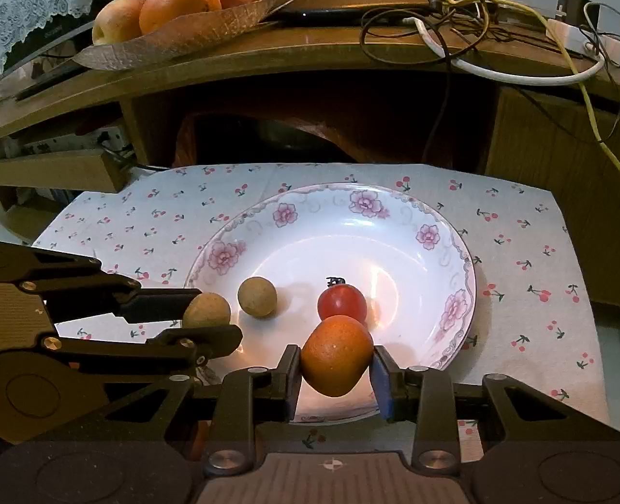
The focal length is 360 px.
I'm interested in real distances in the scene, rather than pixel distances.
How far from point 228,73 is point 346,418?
0.299 meters

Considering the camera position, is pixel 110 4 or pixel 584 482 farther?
pixel 110 4

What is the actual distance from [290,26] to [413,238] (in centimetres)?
29.6

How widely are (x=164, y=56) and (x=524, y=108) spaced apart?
0.340 metres

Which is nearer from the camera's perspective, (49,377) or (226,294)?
(49,377)

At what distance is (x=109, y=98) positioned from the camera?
0.337 meters

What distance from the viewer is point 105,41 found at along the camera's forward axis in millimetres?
289

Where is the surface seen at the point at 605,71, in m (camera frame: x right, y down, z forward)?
(0.262, -0.170, 0.210)

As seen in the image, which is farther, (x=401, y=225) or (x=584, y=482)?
(x=401, y=225)

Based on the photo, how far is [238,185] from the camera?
354 millimetres

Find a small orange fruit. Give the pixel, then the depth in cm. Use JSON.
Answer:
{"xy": [336, 355], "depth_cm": 12.5}

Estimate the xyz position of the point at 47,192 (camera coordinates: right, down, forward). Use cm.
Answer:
(-63.5, -15.0, 68.8)

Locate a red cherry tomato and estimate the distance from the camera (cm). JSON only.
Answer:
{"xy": [342, 303], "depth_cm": 20.0}

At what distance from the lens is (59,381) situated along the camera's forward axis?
87 mm

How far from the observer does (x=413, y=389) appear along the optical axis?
0.093 meters

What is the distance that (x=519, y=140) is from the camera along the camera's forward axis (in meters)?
0.273

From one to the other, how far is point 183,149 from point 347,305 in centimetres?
32.8

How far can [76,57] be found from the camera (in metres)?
0.286

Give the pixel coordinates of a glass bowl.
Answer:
(178, 36)

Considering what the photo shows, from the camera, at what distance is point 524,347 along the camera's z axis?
186 millimetres

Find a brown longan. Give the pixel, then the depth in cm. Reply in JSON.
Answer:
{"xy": [258, 297], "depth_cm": 22.0}

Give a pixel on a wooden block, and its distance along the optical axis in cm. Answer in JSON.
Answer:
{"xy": [47, 171], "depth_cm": 43.1}
